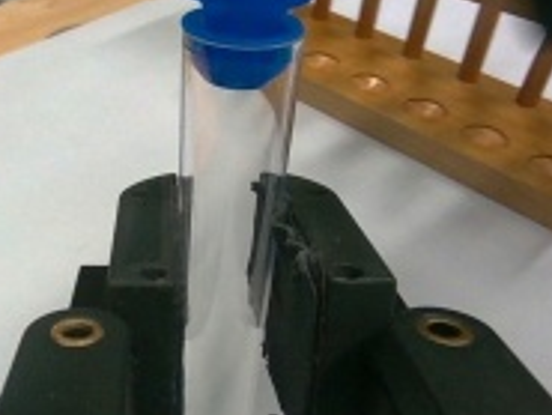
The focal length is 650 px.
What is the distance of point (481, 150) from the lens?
0.298 metres

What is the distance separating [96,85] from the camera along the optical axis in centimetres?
33.6

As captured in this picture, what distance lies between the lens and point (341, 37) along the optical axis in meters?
0.363

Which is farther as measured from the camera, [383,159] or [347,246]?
[383,159]

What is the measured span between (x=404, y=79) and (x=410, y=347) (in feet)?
0.927

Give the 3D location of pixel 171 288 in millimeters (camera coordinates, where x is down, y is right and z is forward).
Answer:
(9, -12, 74)

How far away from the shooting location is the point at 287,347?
84 millimetres

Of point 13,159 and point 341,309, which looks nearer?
point 341,309

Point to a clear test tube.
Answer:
[216, 285]

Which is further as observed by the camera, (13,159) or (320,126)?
(320,126)

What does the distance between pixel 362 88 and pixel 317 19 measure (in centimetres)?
7.1

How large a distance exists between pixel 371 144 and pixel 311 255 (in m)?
0.244

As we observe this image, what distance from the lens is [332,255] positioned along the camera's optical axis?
0.079 m

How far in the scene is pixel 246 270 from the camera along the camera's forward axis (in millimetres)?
83

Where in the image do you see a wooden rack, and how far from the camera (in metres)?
[517, 94], 0.329 metres

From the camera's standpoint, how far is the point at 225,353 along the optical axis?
0.088m

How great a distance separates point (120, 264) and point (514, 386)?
0.144 feet

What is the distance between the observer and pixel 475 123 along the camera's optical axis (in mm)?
313

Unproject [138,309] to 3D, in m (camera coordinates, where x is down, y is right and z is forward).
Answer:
(0.012, -0.016, 0.074)
